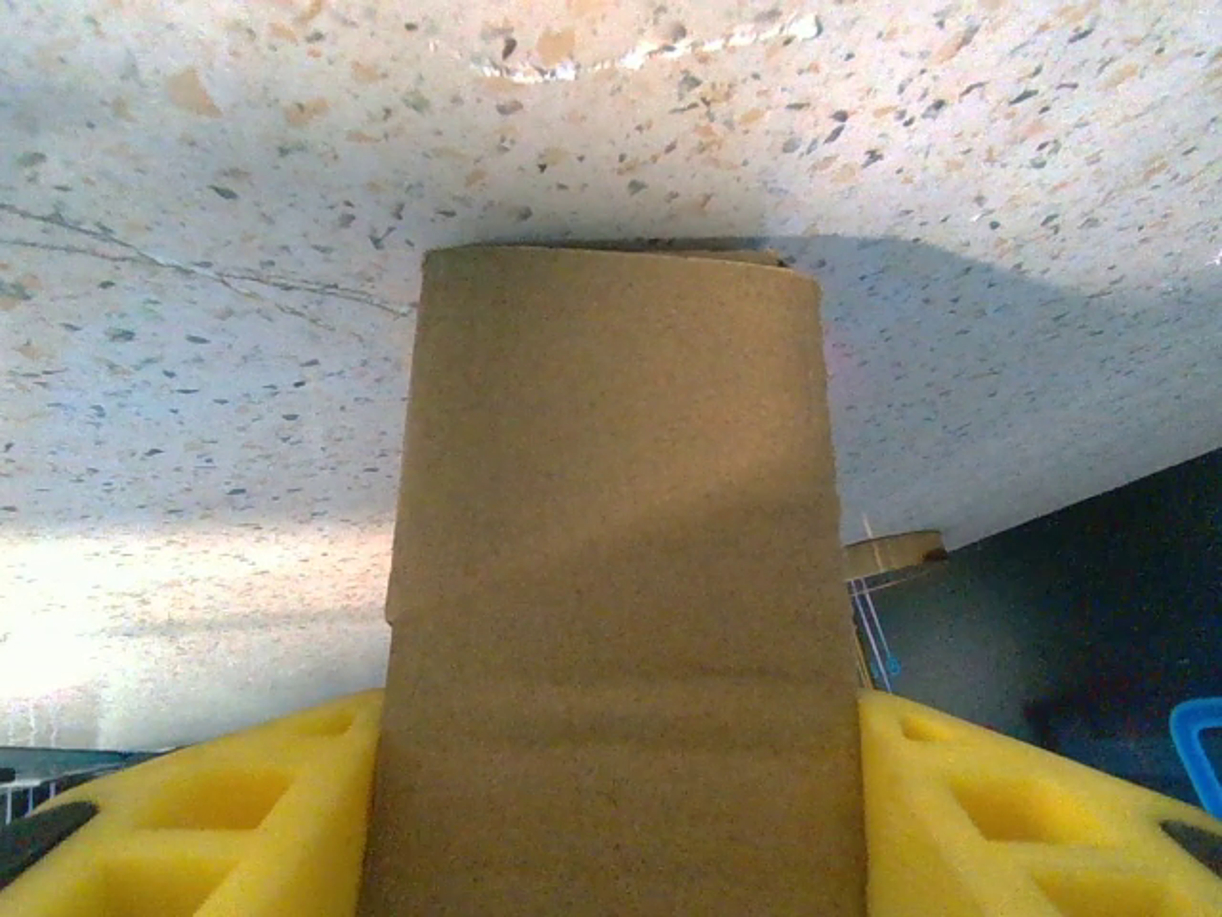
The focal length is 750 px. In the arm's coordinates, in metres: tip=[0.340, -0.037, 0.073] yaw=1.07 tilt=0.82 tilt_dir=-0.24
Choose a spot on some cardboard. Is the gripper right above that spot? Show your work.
Cardboard: pixel (611, 610)
Where the gripper would land: (509, 288)
Error right in the picture ≈ 0.002 m
Error up in the picture ≈ 0.017 m, after correcting for the viewing angle (in raw pixels, the point is below the landing spot)
Picture right, in the arm's axes = (cos(yaw), sin(yaw)) = (cos(1.07), sin(1.07)) = (0.480, 0.877)
Picture up, in the arm's axes = (-sin(yaw), cos(yaw)) = (-0.877, 0.480)
Move = error right * picture right + error up * picture up = 0.002 * (0.480, 0.877) + 0.017 * (-0.877, 0.480) = (-0.014, 0.010) m
Target = tip + move = (0.340, -0.037) + (-0.014, 0.010) = (0.326, -0.027) m
Length of the move = sqrt((-0.014)^2 + 0.010^2) = 0.017 m
Lined up (within 0.02 m)? 0.017 < 0.02, so yes
